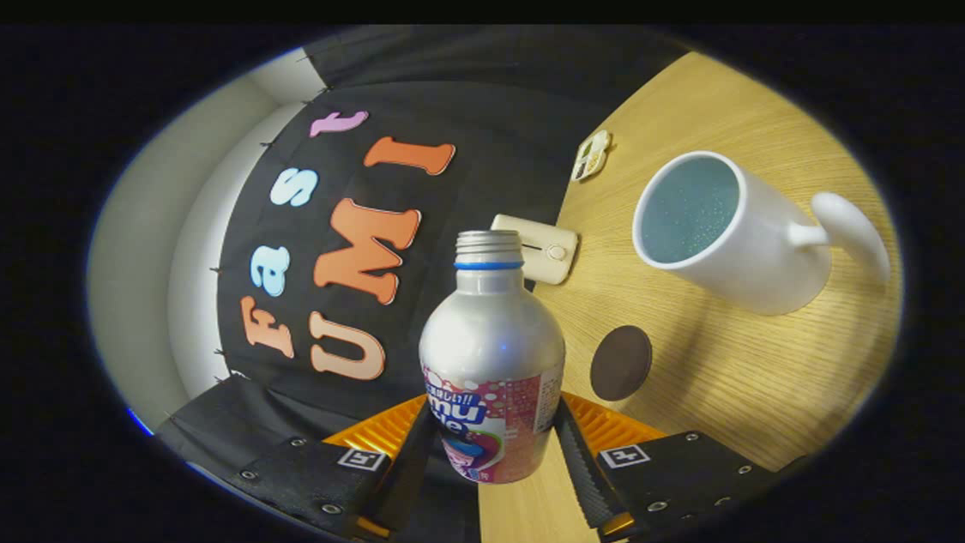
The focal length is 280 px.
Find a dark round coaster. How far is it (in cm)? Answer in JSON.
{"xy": [620, 362], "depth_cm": 27.6}
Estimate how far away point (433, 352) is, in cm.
10.8
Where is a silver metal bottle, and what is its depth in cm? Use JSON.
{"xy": [491, 339], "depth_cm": 10.1}
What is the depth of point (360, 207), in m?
0.726
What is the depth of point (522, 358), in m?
0.101
